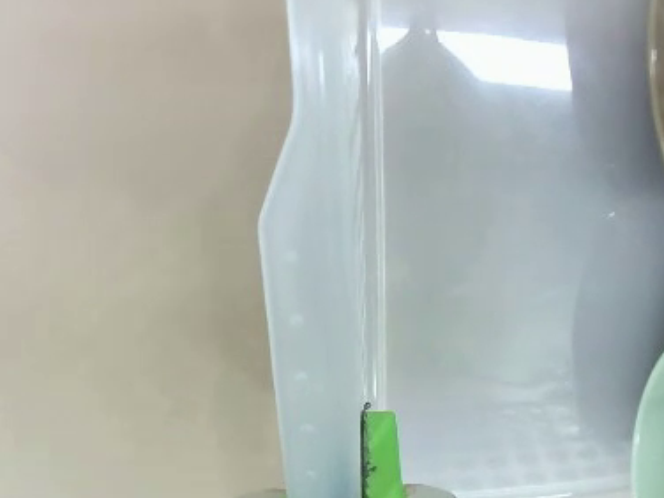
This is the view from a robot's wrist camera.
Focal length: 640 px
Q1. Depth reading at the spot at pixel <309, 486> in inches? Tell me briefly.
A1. Approximately 4.5 in.

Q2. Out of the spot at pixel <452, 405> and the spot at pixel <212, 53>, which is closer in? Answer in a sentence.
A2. The spot at pixel <212, 53> is nearer the lens.

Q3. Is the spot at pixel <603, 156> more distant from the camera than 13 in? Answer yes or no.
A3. no

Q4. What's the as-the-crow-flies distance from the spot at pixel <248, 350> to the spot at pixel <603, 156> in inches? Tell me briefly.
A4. Straight line: 5.0 in.

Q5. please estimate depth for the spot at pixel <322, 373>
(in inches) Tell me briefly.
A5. Somewhere near 4.4 in.

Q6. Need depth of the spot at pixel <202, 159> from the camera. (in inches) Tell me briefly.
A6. Around 6.8 in.

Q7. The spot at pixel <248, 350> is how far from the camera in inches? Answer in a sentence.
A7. It's about 7.7 in away.

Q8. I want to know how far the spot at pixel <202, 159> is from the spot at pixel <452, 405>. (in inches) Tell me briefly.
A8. Around 4.6 in, point to point.

